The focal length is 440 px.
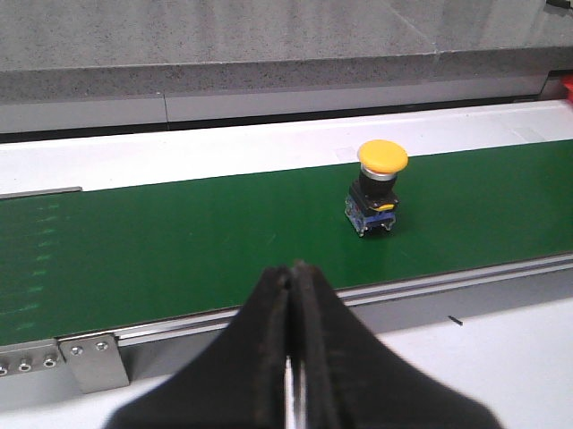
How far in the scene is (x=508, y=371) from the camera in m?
0.353

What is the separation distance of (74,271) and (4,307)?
0.048 meters

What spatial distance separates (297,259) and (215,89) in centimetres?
30.6

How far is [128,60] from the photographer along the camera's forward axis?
1.749 ft

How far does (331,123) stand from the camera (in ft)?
2.056

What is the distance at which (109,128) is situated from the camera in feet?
1.916

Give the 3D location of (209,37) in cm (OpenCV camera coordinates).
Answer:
(-10.5, -21.5, 60.0)

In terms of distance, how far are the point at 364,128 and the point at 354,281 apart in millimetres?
338

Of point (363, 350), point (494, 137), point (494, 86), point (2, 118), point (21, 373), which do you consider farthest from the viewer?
point (494, 86)

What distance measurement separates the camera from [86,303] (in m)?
0.306

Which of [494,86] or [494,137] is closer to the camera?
[494,137]

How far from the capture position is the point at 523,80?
672mm

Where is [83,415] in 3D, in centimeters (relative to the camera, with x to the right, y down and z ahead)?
(-14.7, 15.9, 31.9)

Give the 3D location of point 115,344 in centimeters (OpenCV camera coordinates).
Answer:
(-11.5, 10.1, 29.7)

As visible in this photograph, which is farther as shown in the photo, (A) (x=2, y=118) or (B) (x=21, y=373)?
(A) (x=2, y=118)

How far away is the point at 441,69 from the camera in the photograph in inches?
24.20

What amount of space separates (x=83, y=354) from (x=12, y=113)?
0.378 m

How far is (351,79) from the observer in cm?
59.7

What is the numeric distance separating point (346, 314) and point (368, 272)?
0.256 m

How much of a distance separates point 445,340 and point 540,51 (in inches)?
18.52

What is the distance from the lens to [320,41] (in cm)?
60.7

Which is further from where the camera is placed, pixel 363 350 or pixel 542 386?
pixel 542 386

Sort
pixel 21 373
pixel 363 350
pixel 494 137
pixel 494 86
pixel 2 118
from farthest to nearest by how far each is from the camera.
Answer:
pixel 494 86, pixel 494 137, pixel 2 118, pixel 21 373, pixel 363 350
